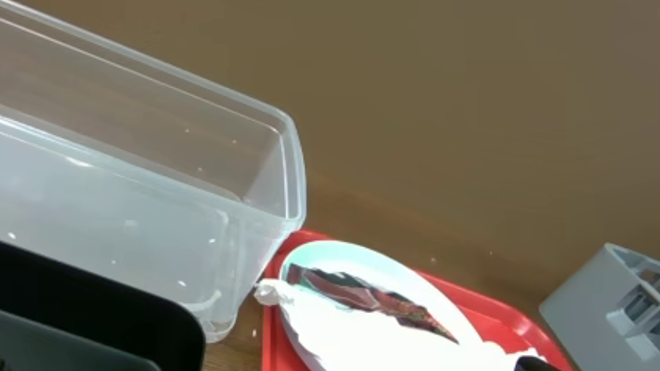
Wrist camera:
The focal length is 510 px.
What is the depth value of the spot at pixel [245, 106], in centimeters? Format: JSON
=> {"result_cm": 42.8}
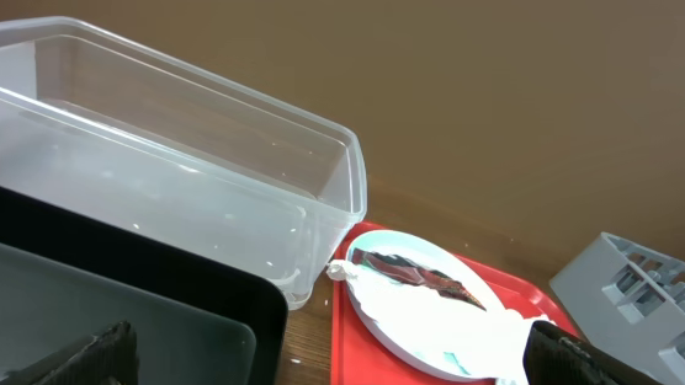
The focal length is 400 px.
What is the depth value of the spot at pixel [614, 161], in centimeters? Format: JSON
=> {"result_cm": 62.1}
